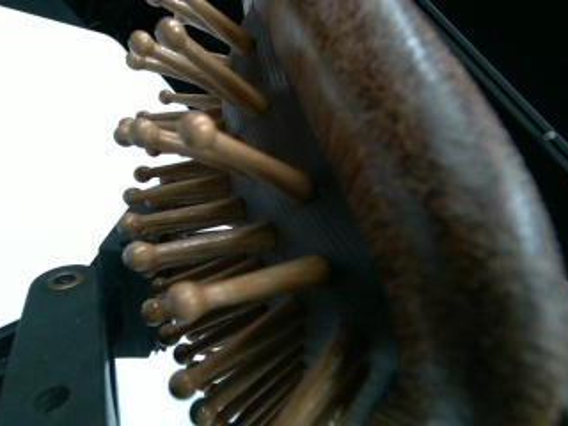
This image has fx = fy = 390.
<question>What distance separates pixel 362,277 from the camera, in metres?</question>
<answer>It's about 0.063 metres away.</answer>
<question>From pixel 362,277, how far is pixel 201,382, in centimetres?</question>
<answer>Just about 3.8 centimetres.</answer>
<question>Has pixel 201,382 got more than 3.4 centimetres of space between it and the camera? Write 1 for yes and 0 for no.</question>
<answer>1</answer>
